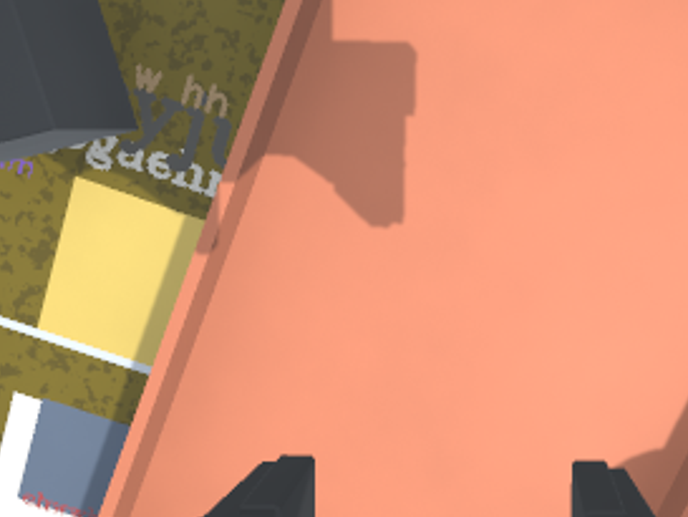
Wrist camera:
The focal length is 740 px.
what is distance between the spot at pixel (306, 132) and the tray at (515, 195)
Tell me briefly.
Just about 74 mm.
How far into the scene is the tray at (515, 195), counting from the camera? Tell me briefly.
Its depth is about 245 mm.
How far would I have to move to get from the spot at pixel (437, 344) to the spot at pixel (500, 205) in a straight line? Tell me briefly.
About 54 mm apart.
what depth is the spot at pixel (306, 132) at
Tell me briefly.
Roughly 258 mm.
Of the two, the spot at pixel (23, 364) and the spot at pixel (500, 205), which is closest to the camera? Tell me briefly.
The spot at pixel (500, 205), it seems.
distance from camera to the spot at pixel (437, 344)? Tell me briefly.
Estimated at 260 mm.
